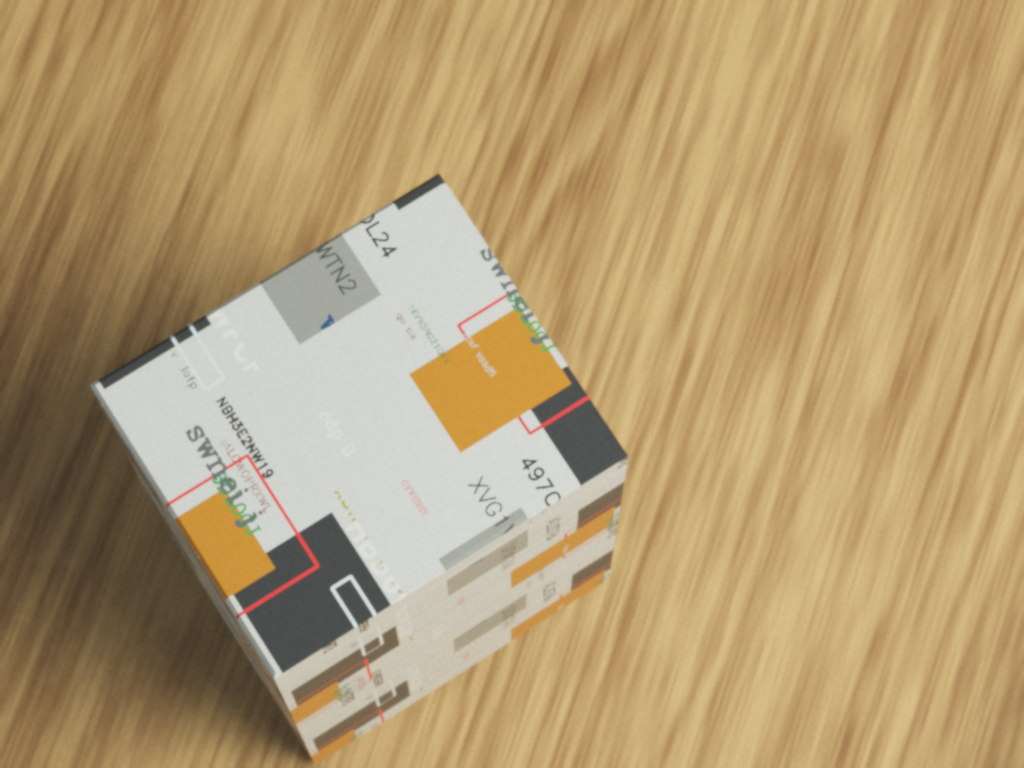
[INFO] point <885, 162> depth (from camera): 29.2 inches.
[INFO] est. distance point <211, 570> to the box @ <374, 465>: 1.5 inches.
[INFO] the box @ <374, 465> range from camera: 23.4 inches.
